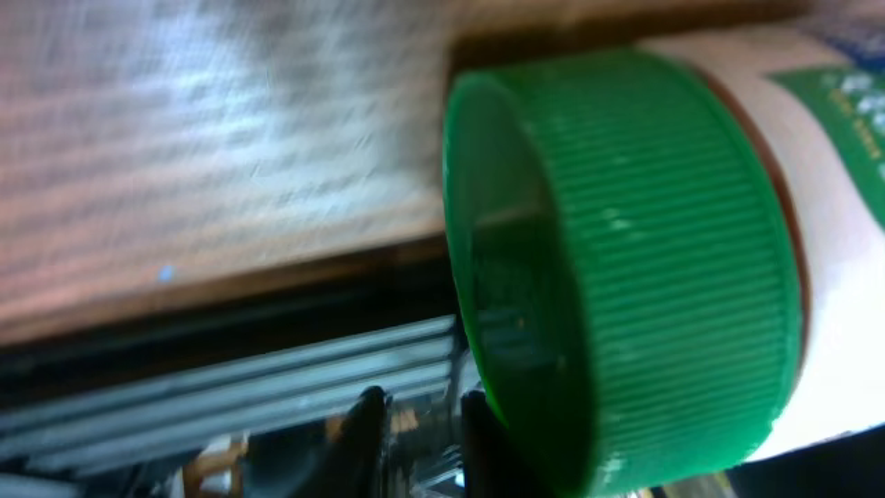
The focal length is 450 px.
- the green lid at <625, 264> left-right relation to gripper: right
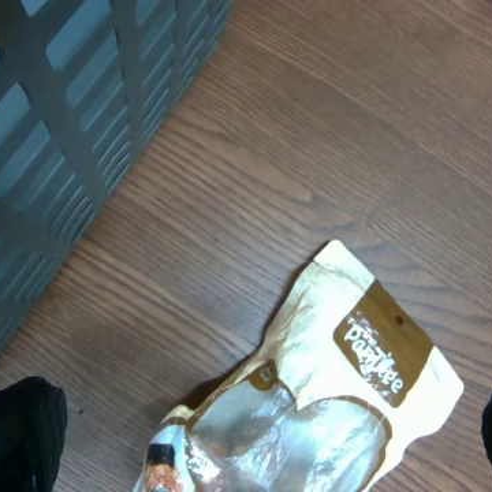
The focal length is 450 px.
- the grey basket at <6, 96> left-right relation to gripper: left
